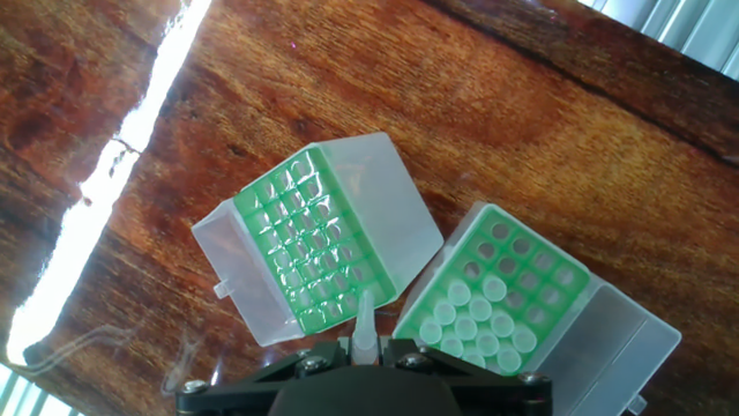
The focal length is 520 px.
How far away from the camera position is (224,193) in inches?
20.74

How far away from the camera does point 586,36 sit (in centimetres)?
47.4

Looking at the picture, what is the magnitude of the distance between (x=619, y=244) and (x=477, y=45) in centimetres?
22.6

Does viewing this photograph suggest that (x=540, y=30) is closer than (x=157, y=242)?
Yes

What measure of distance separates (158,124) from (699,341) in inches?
21.98

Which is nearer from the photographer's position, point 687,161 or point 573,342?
point 573,342

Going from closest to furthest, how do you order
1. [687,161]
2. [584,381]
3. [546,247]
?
[546,247]
[584,381]
[687,161]

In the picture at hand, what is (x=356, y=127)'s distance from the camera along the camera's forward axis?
50.7 cm

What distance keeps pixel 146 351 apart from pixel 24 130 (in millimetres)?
266

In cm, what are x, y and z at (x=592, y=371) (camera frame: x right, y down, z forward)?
(18.4, 14.0, 43.6)

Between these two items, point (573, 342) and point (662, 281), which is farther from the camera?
point (662, 281)

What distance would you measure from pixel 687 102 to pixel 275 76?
1.249 ft

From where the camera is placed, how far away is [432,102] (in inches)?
19.49

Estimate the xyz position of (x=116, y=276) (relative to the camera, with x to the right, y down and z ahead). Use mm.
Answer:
(-268, 77, 548)

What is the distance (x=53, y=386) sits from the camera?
1.854 feet

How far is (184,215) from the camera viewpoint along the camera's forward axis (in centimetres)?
53.4

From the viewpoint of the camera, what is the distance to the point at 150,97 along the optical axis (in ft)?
1.739

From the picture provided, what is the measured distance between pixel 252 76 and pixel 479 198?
25.2 cm

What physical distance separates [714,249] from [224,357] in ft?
1.576

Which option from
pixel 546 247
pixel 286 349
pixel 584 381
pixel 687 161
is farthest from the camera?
pixel 286 349

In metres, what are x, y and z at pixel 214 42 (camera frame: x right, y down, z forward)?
(-0.156, -0.159, 0.517)

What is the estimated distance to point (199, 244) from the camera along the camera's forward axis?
1.743ft

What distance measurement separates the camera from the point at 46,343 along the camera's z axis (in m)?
0.563
